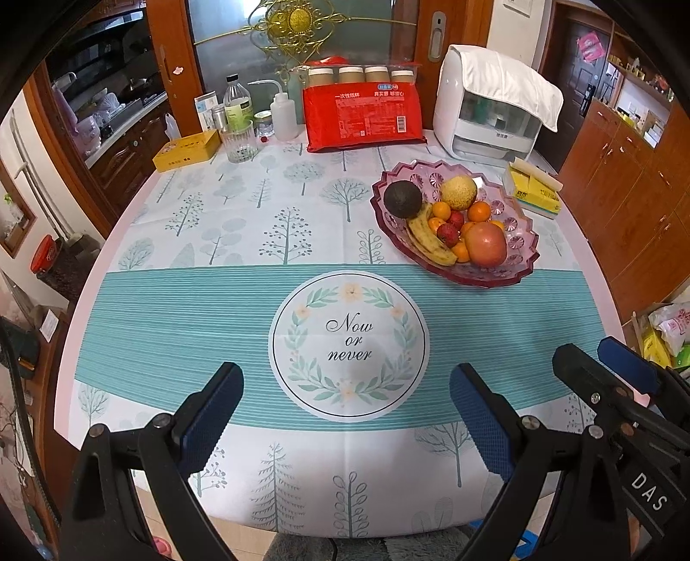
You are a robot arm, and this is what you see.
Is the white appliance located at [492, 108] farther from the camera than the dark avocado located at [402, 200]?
Yep
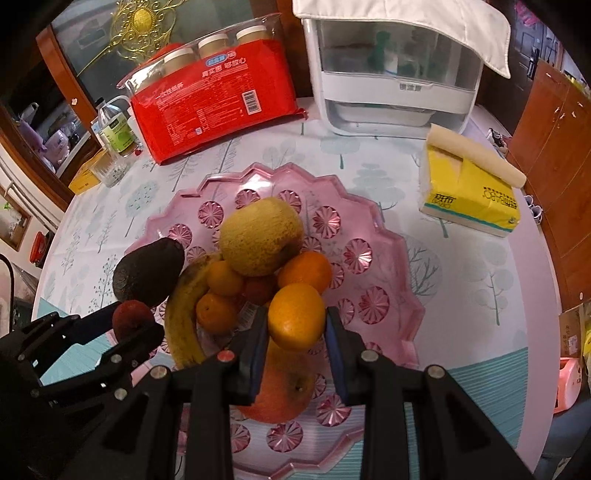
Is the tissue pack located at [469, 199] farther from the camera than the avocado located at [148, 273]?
Yep
